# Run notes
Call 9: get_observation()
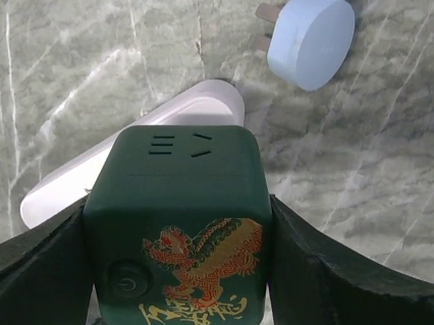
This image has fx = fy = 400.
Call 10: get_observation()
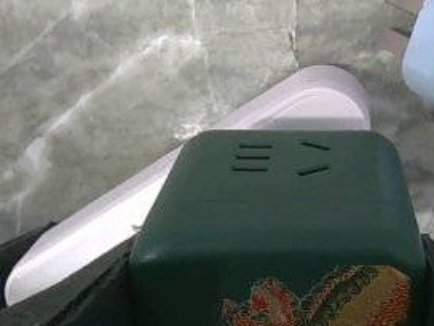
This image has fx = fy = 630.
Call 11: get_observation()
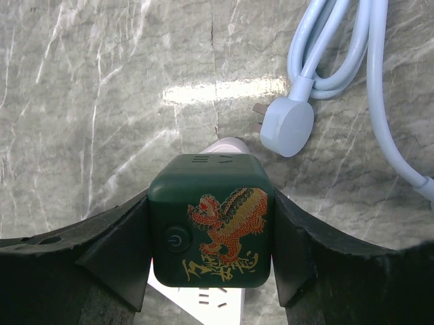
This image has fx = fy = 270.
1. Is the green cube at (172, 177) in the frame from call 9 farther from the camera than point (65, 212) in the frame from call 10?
no
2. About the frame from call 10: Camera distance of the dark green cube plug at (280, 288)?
around 4.5 in
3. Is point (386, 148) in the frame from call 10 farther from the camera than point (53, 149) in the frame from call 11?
no
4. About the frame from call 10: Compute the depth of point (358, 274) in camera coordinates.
around 4.4 in
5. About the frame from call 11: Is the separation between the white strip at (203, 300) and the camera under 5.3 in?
no
